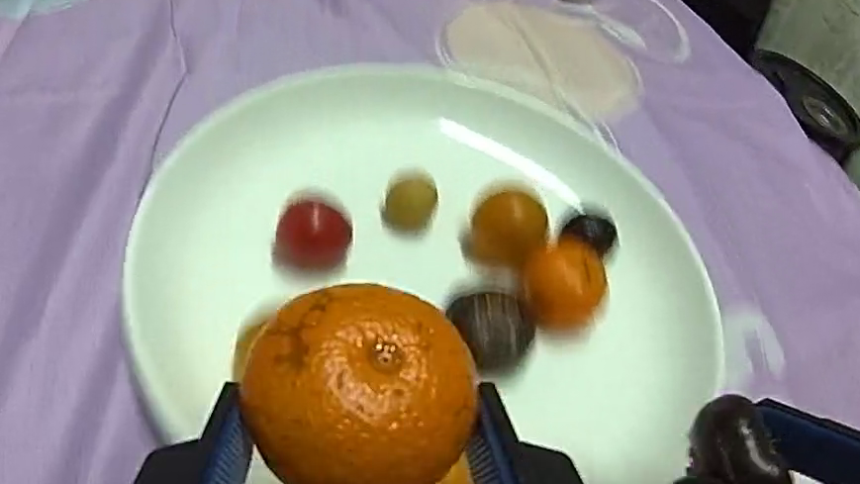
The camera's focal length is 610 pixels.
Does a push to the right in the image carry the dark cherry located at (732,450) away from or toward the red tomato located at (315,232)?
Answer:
away from
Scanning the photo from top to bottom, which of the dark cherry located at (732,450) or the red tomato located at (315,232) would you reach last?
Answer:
the dark cherry
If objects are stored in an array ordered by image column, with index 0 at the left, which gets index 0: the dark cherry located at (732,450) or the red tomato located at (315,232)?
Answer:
the red tomato
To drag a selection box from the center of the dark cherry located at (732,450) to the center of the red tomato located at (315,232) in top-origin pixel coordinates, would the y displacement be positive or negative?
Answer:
negative
